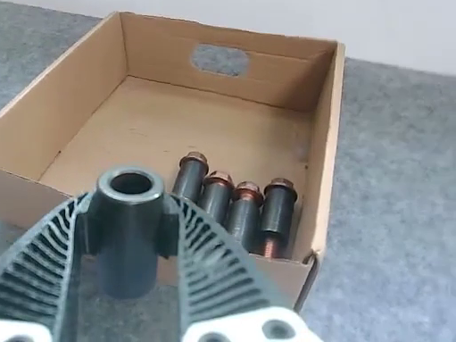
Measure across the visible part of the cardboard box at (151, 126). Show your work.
True size ≈ 19.3 cm
Opposite edges: (24, 89), (331, 179)
Apparent size = sqrt((331 - 24)^2 + (179 - 89)^2) = 320 px
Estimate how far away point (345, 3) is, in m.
0.377
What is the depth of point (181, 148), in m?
0.318
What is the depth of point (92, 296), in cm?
22.6
